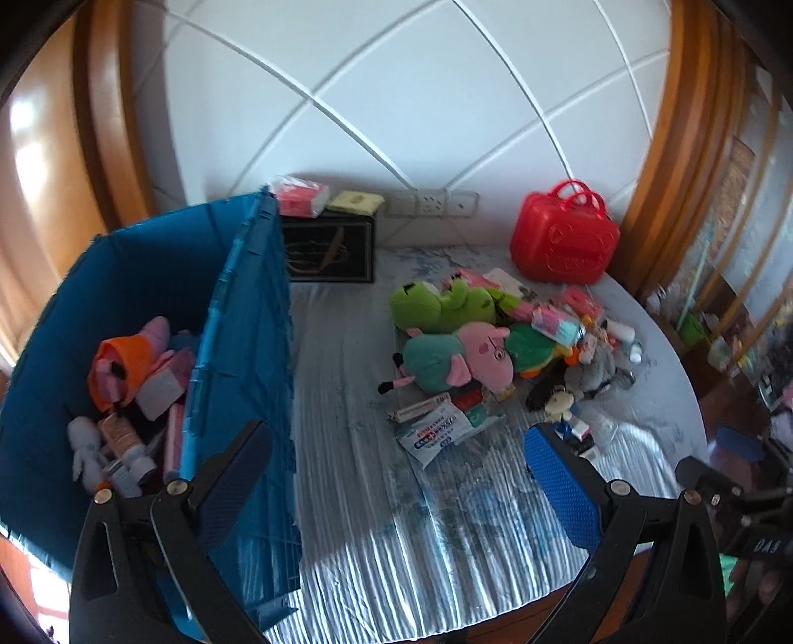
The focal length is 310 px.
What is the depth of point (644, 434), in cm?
51.2
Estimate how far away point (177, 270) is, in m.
0.479
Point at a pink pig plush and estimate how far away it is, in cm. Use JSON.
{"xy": [460, 357], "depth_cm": 51.3}
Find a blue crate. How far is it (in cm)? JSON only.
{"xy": [149, 278], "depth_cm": 46.4}
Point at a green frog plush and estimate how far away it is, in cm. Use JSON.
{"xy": [435, 302], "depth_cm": 56.5}
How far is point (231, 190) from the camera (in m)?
0.639
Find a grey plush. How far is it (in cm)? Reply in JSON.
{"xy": [589, 372], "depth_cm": 52.0}
